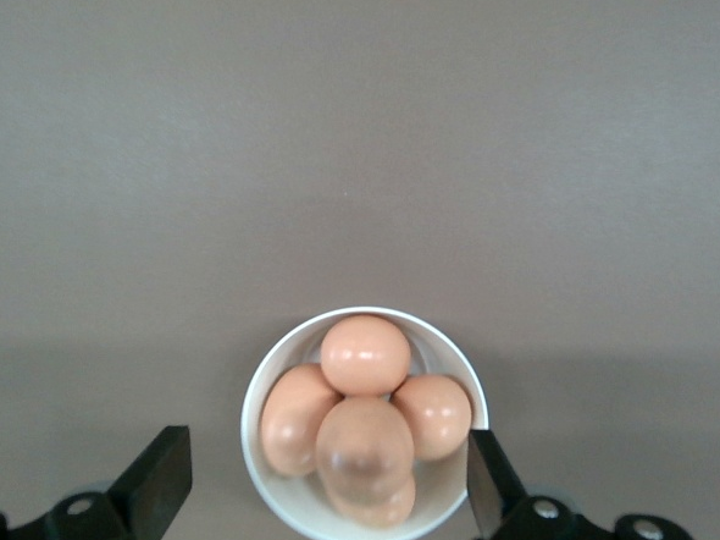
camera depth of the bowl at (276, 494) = 232 mm
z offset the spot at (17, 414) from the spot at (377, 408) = 63 mm
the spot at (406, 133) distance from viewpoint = 264 mm
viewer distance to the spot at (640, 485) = 271 mm
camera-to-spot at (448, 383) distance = 230 mm
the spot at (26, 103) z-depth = 265 mm
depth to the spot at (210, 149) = 266 mm
